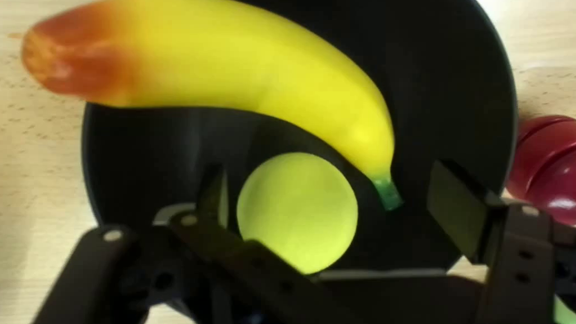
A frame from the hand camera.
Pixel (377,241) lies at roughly 211mm from the camera.
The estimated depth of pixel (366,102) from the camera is 171mm.
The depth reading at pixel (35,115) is 196mm.
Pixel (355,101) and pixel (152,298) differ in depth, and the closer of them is pixel (152,298).
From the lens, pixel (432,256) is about 188mm away.
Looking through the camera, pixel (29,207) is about 213mm away.
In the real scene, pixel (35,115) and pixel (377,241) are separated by 182mm, point to point.
